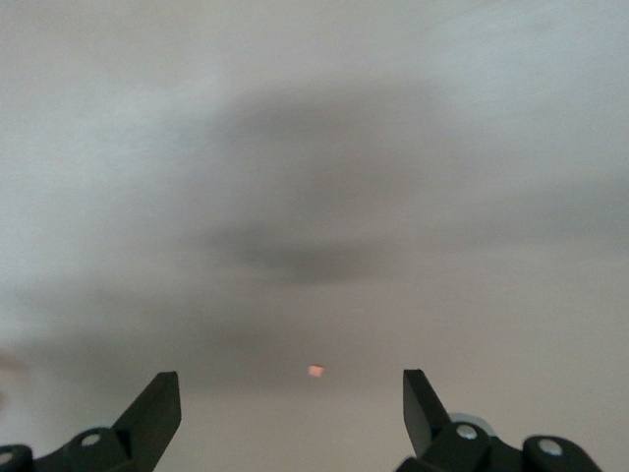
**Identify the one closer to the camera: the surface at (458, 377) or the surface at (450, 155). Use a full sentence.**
Looking at the surface at (458, 377) and the surface at (450, 155), what sits nearer the lens is the surface at (450, 155).

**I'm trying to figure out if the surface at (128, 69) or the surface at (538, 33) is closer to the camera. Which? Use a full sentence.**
Between the surface at (128, 69) and the surface at (538, 33), the one closer to the camera is the surface at (538, 33).

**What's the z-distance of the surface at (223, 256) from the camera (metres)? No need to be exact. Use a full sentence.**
Measured from the camera, the surface at (223, 256) is 0.33 meters away.

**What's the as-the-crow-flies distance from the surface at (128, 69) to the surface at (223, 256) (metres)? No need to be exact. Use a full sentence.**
Going straight from the surface at (128, 69) to the surface at (223, 256) covers 0.16 meters.

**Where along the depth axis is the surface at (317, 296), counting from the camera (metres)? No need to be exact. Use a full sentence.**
The camera sees the surface at (317, 296) at a depth of 0.32 meters.

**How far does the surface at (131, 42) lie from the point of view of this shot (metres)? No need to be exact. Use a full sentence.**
In this image, the depth of the surface at (131, 42) is roughly 0.28 meters.

